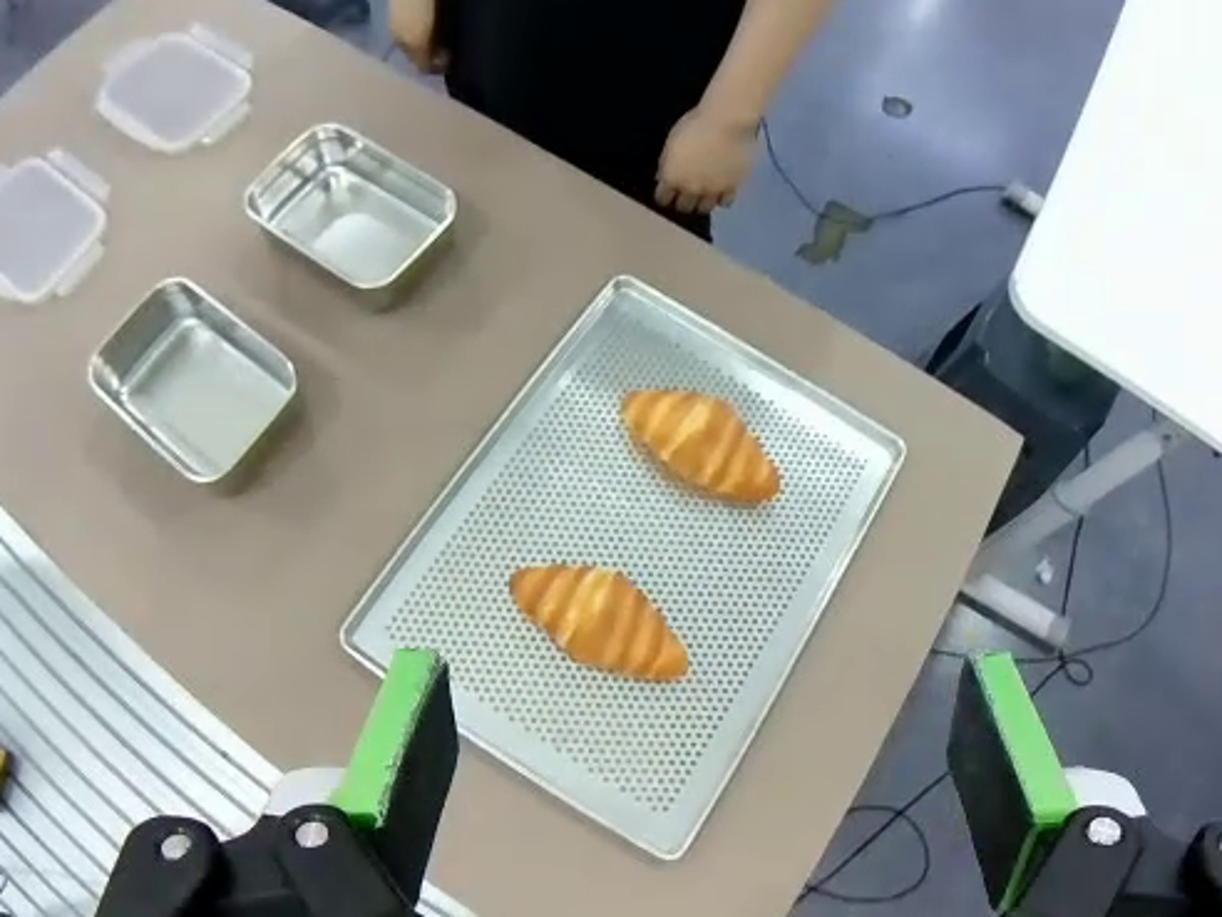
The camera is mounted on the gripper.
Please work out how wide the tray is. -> Roughly 30.9 cm.
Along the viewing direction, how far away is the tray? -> Estimated at 71.6 cm.
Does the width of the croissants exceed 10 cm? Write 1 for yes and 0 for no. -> 0
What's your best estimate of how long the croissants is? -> Around 13.2 cm long.
